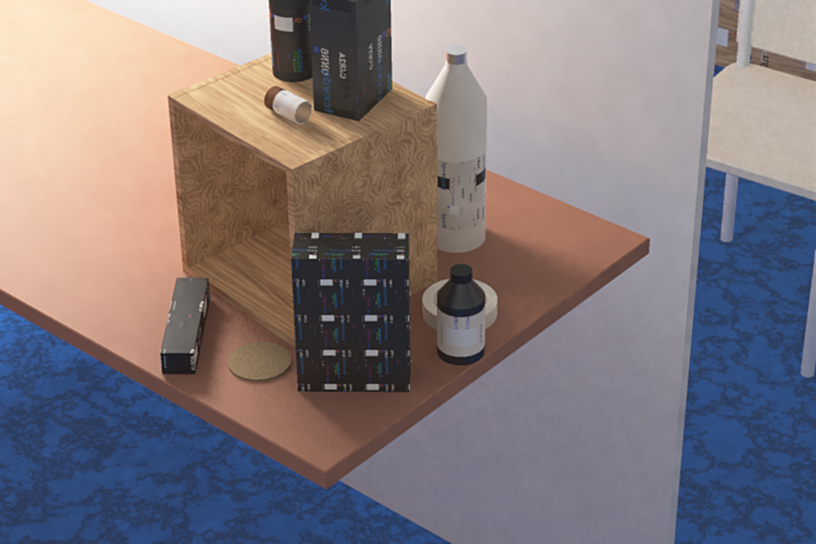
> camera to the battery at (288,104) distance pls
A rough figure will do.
265cm
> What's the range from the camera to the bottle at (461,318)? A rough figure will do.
265cm
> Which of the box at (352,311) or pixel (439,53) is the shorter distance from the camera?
The box at (352,311)
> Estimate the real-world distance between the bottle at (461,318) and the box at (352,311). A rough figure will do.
16cm
